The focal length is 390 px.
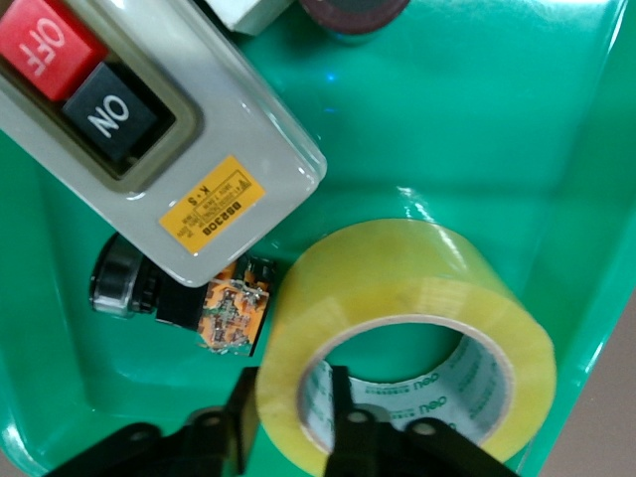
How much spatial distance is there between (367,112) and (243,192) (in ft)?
0.20

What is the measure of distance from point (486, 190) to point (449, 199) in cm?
1.5

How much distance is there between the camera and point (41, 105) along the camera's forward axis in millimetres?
96

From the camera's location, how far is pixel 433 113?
0.463ft

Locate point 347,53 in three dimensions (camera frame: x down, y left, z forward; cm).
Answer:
(-6.5, -0.9, 13.2)

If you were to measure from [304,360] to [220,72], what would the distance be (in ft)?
0.30

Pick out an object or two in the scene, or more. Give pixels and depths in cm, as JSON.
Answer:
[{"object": "tape", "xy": [417, 298], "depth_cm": 11.8}]

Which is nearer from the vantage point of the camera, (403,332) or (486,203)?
(486,203)

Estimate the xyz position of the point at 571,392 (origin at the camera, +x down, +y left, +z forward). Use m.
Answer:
(0.065, -0.109, 0.166)

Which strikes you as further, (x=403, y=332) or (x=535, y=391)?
(x=403, y=332)

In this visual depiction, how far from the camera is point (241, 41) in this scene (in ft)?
0.43

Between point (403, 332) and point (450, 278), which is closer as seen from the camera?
point (450, 278)

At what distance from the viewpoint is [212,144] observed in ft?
0.33

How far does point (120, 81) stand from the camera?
92mm

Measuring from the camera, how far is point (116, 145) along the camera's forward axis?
0.10 metres

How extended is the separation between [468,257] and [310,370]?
0.07 m

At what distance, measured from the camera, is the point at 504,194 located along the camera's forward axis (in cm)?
15.4

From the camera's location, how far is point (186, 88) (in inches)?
3.80
